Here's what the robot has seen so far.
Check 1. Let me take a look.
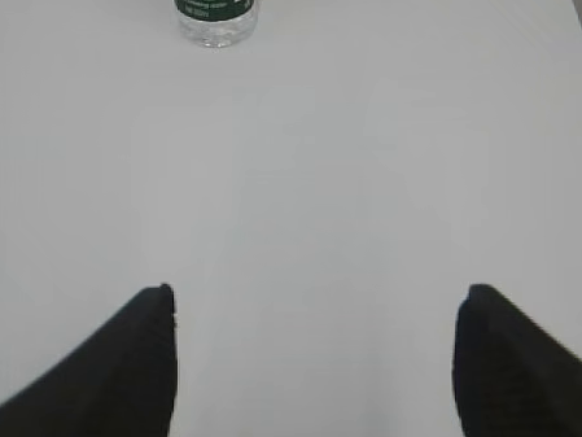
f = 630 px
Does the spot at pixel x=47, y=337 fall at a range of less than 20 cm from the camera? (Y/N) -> N
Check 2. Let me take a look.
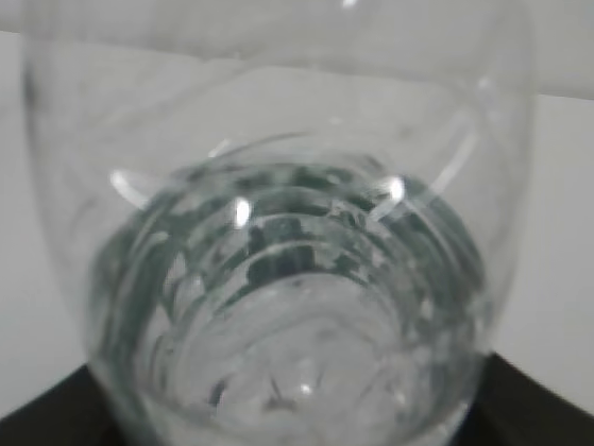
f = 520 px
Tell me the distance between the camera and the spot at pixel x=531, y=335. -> 26.0 cm
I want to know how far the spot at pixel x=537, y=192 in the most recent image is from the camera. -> 34.9 cm
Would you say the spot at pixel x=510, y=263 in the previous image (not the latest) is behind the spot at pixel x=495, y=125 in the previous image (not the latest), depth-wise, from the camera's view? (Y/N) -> N
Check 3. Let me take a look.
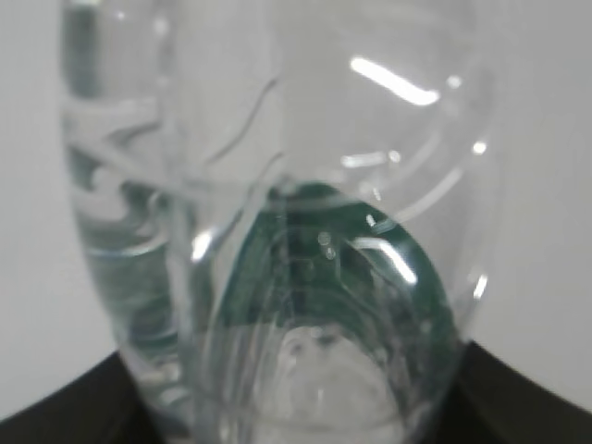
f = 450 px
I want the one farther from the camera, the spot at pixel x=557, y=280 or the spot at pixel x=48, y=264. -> The spot at pixel x=48, y=264
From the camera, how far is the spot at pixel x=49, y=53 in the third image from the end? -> 44.4 cm
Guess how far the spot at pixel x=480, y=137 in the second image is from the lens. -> 39.5 cm
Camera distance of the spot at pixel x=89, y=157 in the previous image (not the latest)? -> 35.9 cm
